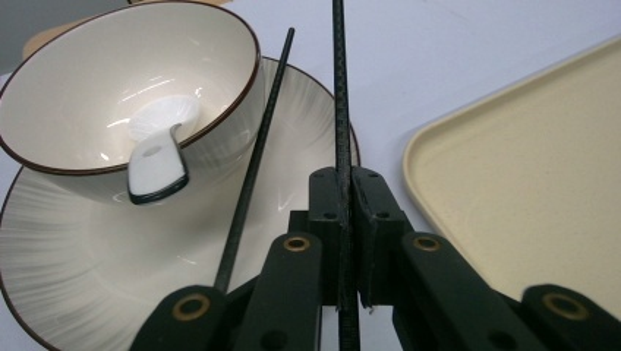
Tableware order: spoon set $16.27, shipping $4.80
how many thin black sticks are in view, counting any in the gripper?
Two sticks

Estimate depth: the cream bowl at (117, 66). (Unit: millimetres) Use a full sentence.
The depth of the cream bowl at (117, 66) is 174 millimeters.

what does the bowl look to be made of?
Glazed ceramic

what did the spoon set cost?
The spoon set cost $16.27.

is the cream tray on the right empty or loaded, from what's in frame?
The visible part of the tray is empty.

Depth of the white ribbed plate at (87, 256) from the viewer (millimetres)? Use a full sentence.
The white ribbed plate at (87, 256) appears at a camera distance of 165 millimeters.

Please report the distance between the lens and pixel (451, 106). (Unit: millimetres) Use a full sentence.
Pixel (451, 106) is at a depth of 215 millimeters.

